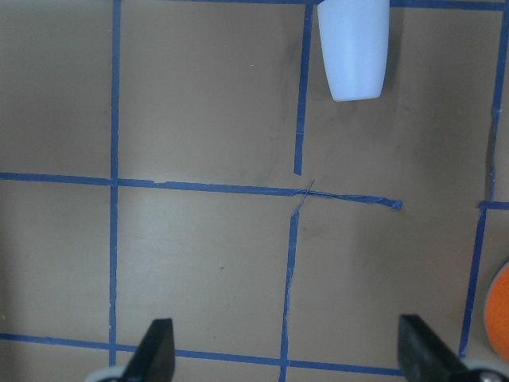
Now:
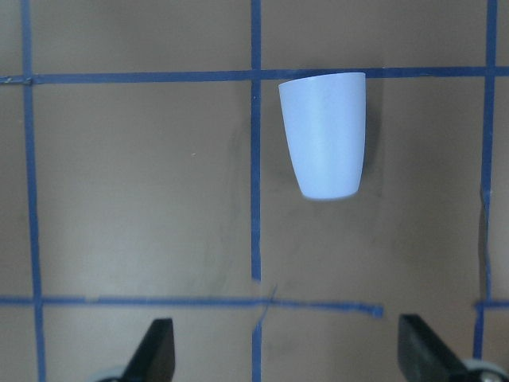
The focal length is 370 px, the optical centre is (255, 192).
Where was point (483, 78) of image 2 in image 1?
[501, 12]
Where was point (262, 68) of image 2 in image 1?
out of view
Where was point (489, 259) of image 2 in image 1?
[494, 167]
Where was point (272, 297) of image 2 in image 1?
[309, 189]
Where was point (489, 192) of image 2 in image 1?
[498, 110]
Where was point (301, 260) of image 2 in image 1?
[335, 160]
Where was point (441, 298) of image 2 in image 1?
[451, 197]
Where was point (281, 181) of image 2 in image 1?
[324, 91]
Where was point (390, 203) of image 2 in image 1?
[414, 115]
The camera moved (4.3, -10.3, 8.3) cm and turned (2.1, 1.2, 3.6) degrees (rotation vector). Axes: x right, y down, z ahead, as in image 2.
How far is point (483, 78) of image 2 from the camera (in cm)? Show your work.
Match in image 1: (501, 12)
Lens distortion: small
Corrected for the turn = (501, 12) rotated by (-2.1, -1.2, -3.6) degrees = (475, 16)
Disparity in y = 16 - 78 = -62 px
Pixels from centre = 16 - 192 = -176 px
Depth = (focal length * move down - pixels from centre * move ahead) / disparity = (370 * (-10.3) - (-176) * 8.3) / (-62) = (-3811 - (-1460.8)) / (-62) = -2350.2 / (-62) = 37.9 cm
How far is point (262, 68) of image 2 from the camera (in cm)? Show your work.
Match in image 1: out of view, so can't triangulate
Estimated depth: about 38.1 cm
